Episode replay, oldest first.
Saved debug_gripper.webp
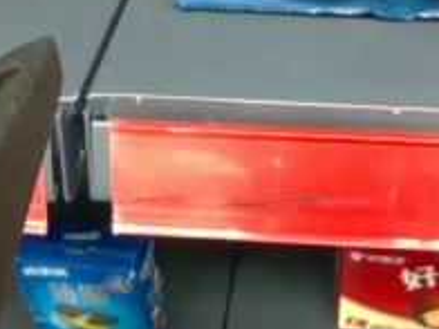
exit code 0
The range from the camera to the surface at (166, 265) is 69.4 cm.
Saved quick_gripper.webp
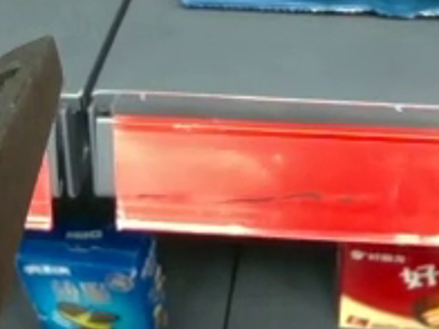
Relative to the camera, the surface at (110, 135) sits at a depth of 25.8 cm.
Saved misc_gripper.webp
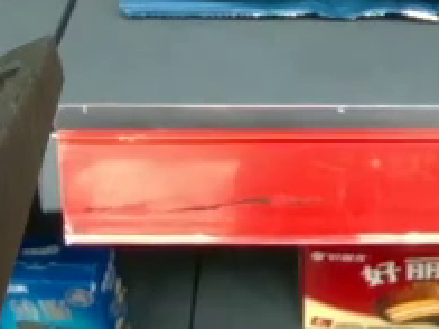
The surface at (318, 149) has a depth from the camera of 24.6 cm.
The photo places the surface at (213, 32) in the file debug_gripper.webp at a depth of 28.3 cm.
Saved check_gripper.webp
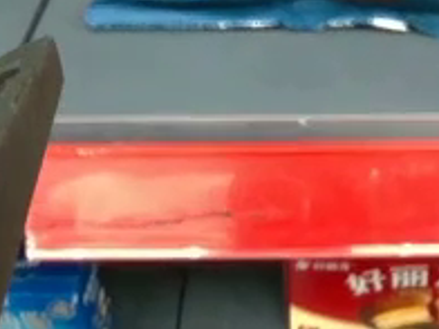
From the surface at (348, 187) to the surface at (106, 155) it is 8.2 cm.
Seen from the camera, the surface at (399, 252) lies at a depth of 25.2 cm.
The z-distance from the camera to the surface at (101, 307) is 60.6 cm.
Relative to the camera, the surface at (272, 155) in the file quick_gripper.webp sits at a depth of 24.9 cm.
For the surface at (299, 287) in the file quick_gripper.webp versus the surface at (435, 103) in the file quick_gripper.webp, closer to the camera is the surface at (435, 103) in the file quick_gripper.webp.
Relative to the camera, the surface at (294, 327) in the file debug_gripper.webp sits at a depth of 64.4 cm.
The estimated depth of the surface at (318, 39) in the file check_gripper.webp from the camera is 28.5 cm.
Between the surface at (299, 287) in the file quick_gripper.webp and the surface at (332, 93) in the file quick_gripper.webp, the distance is 43.9 cm.
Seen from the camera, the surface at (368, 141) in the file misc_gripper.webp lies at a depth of 24.5 cm.
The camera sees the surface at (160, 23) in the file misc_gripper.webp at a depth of 29.3 cm.
